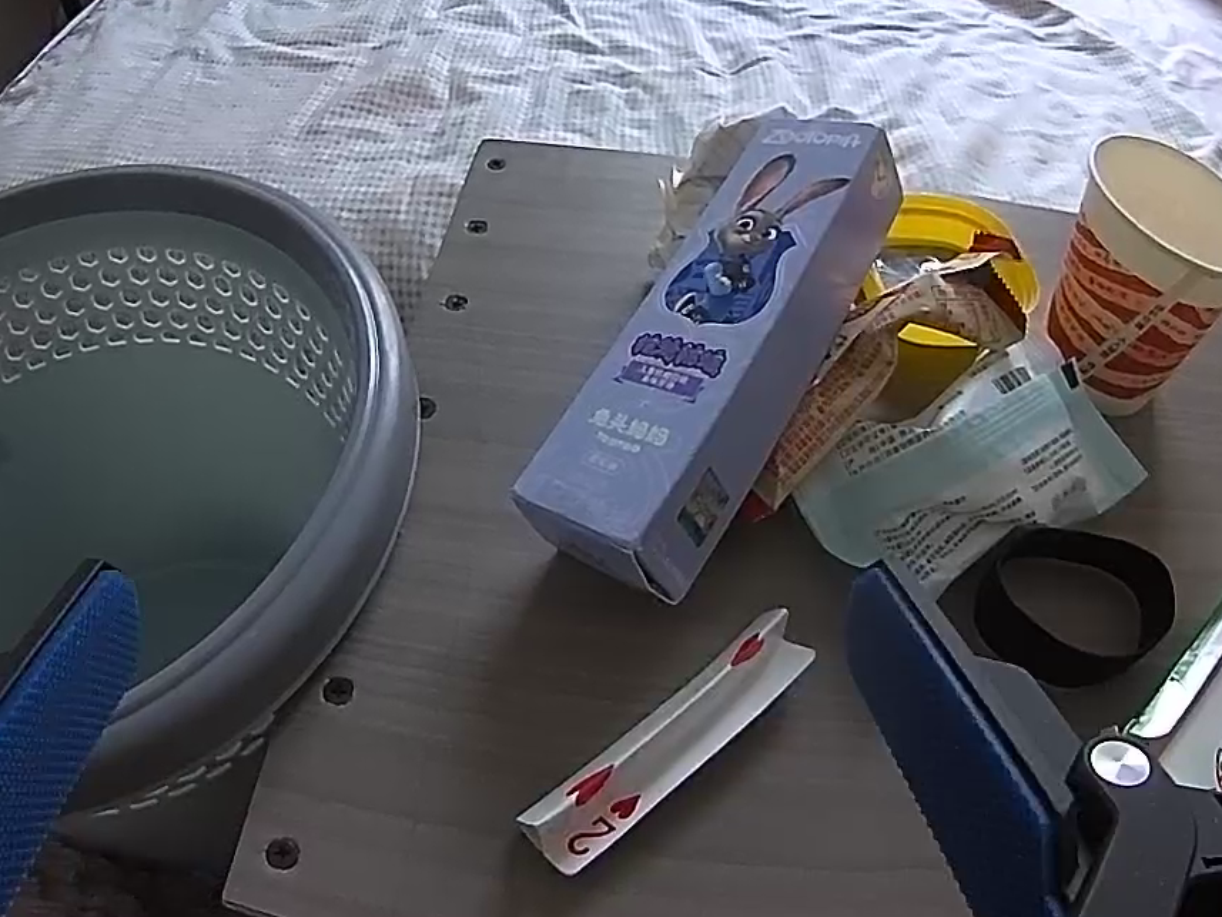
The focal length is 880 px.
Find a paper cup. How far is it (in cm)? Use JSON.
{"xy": [1157, 258], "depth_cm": 20.6}
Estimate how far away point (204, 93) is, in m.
0.61
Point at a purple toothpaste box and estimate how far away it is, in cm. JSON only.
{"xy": [642, 478], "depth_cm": 20.4}
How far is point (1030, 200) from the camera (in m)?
0.49
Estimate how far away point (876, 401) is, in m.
0.25
